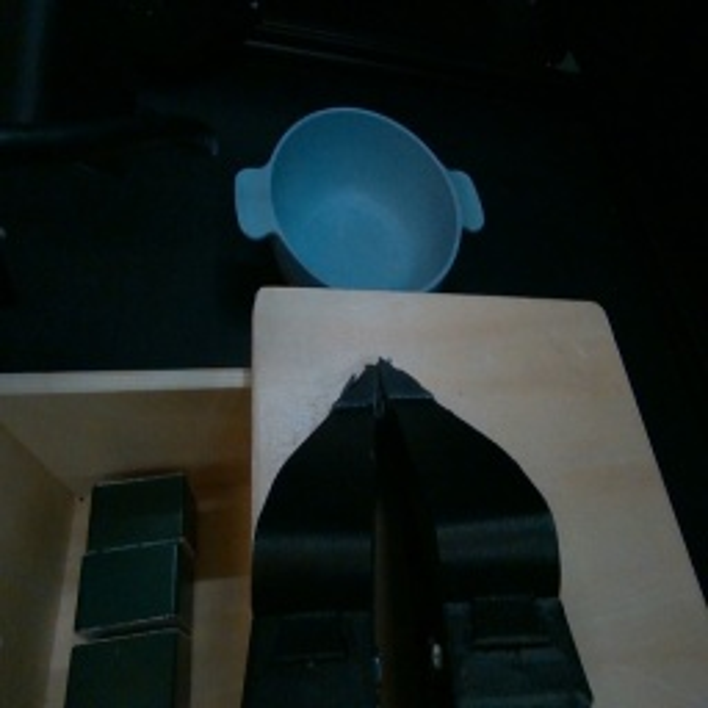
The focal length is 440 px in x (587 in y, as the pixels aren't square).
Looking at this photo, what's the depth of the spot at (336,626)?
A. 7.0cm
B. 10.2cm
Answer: A. 7.0cm
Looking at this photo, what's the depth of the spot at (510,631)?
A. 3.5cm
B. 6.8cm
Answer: B. 6.8cm
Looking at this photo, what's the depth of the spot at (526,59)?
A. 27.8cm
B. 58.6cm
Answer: B. 58.6cm
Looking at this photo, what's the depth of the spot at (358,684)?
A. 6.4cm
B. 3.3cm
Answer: A. 6.4cm
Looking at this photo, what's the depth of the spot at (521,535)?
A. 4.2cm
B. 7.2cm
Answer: B. 7.2cm
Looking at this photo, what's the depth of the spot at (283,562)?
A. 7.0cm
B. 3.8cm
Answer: A. 7.0cm
